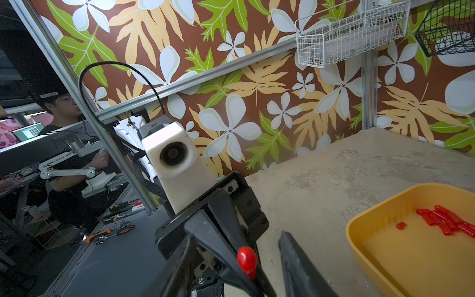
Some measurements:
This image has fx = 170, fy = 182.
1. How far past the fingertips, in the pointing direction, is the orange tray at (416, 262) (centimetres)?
12.3 cm
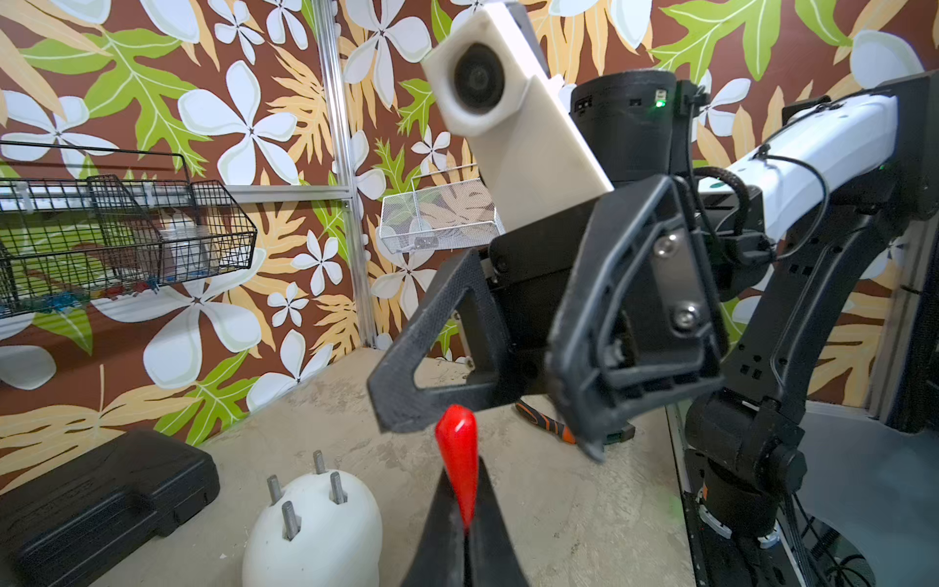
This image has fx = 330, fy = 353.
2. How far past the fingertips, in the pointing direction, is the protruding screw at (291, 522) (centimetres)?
9.6 cm
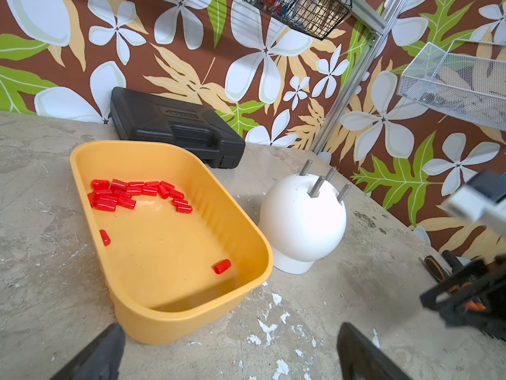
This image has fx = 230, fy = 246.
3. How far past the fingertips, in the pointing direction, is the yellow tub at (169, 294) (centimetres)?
11.5 cm
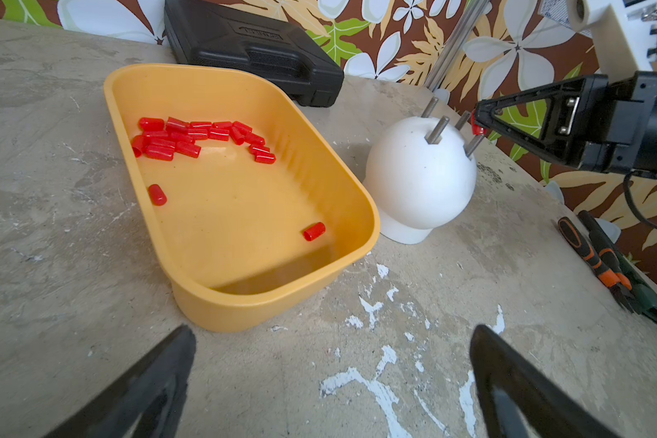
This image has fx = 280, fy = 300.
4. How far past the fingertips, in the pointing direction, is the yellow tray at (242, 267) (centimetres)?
11.1 cm
